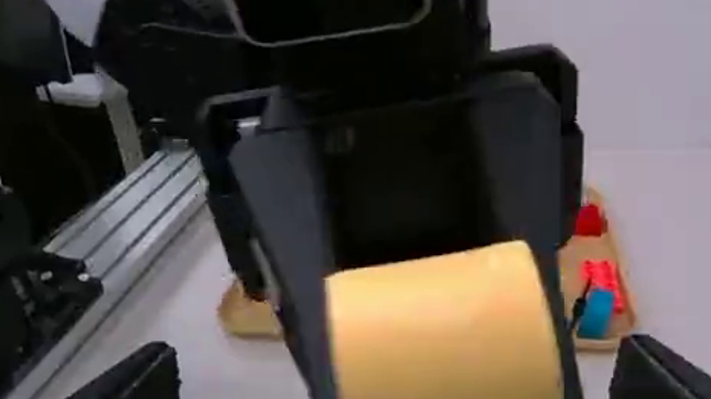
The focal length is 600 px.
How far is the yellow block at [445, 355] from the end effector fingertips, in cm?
1.4 centimeters
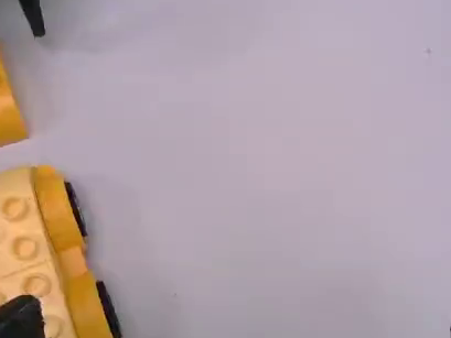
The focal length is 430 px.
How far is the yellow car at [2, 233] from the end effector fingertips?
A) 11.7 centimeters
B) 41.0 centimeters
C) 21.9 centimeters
A
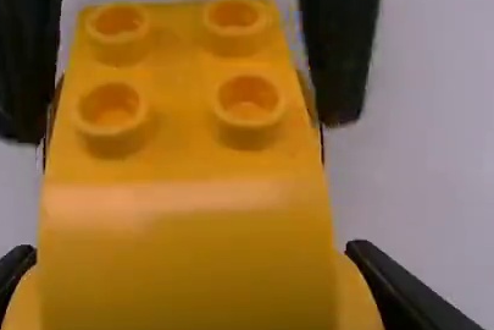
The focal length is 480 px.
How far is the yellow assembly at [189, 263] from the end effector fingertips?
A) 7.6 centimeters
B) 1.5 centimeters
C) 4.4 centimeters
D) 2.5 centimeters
C
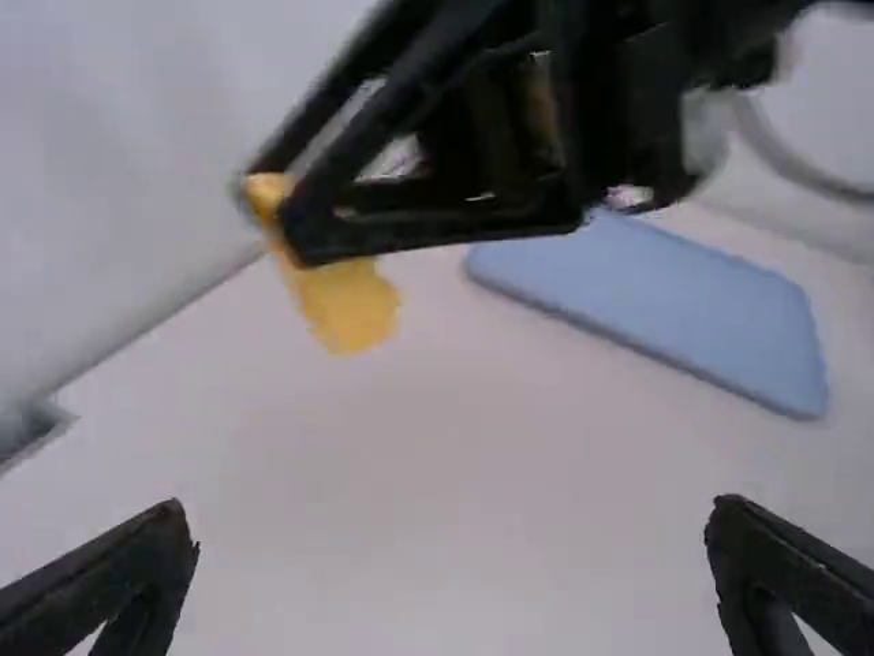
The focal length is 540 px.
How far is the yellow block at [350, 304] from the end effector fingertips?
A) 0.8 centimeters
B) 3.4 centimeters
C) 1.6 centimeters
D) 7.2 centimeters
D
